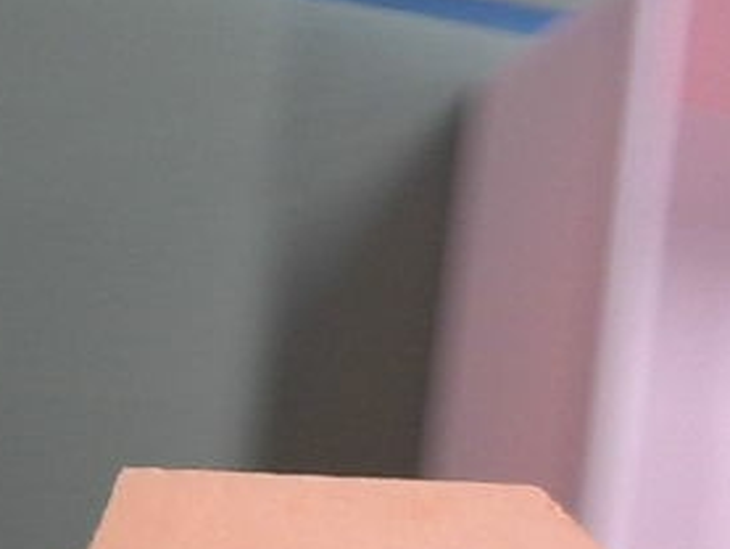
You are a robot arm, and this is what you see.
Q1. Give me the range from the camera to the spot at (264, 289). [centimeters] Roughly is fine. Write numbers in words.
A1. thirty-six centimetres

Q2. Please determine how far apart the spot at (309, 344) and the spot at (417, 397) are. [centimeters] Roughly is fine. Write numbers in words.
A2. four centimetres

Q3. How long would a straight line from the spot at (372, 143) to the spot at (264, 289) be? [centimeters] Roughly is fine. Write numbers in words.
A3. six centimetres

